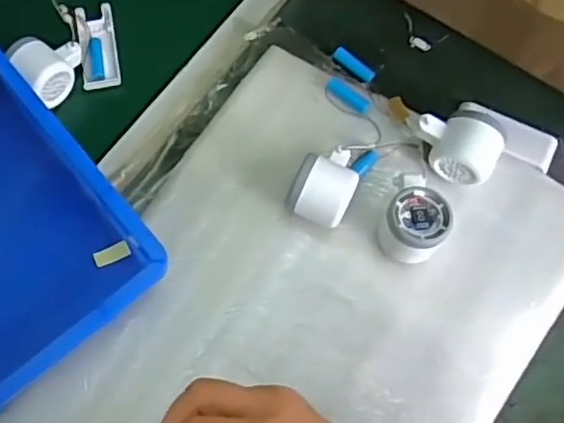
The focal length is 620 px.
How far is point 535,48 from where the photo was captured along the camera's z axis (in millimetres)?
660

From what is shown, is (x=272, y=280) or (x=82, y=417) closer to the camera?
(x=82, y=417)

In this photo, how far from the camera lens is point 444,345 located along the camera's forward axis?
583 mm

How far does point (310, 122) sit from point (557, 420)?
3.070ft

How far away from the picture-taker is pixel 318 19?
2.320 ft

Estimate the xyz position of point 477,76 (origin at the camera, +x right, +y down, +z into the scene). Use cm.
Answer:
(20.5, -14.2, 68.3)

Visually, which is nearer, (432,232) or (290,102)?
(432,232)

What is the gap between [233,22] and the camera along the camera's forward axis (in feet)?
2.267

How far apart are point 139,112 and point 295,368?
310mm

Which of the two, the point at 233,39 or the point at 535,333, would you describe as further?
the point at 233,39

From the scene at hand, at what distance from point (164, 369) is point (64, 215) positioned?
0.593ft

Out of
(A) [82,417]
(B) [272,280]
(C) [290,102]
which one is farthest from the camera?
(C) [290,102]

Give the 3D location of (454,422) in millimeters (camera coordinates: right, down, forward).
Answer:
(151, 186, 561)

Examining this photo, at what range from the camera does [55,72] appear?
62.2 centimetres

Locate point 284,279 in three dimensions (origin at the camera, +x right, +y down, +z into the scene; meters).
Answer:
(0.002, 0.064, 0.596)

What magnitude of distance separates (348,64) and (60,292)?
379 millimetres

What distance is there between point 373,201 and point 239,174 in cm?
13.3

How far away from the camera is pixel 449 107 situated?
2.225 feet

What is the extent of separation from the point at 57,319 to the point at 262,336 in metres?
0.194

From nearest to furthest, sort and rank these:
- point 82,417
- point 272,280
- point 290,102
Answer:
point 82,417 < point 272,280 < point 290,102

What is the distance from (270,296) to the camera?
1.955ft

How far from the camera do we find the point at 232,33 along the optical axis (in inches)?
27.01

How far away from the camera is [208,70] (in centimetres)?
67.3
